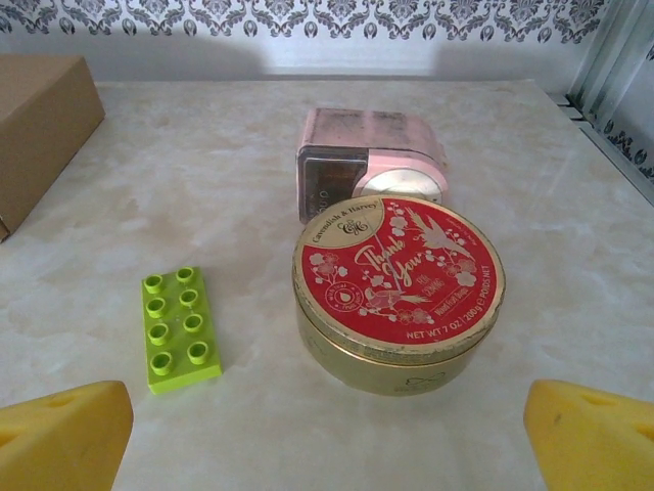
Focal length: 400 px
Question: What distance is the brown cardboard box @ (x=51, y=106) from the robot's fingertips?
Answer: 11.9 inches

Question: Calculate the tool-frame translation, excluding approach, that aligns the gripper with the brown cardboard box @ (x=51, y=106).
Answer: left by 7.6 inches, up by 1.6 inches

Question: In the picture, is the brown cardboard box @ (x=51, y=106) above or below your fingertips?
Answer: above

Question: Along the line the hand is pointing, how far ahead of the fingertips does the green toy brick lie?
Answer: 3.0 inches

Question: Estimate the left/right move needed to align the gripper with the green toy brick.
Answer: left by 2.6 inches

